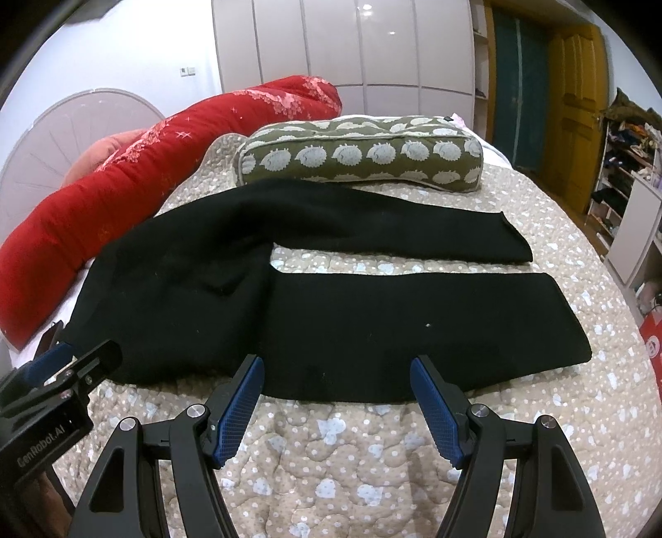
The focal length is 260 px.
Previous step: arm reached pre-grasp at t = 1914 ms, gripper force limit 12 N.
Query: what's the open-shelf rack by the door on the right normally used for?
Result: storing shoes
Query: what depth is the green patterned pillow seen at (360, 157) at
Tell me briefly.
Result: Somewhere near 13.0 in.
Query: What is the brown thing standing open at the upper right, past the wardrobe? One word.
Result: door
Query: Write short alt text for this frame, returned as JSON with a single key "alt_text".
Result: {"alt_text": "Black gripper with blue pads in front of a bed with clothing laid flat and bolsters behind it"}
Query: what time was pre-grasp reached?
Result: 1914 ms
